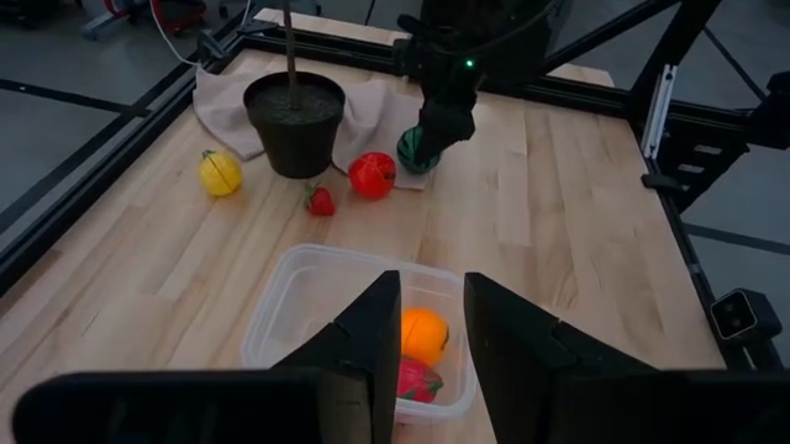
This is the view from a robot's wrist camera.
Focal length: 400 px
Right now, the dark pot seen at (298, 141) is 39.8 centimeters from the gripper tips.
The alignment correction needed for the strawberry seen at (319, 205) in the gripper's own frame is 10.6 centimeters to the left and 8.5 centimeters down.
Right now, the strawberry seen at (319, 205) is 38.7 centimeters from the gripper tips.
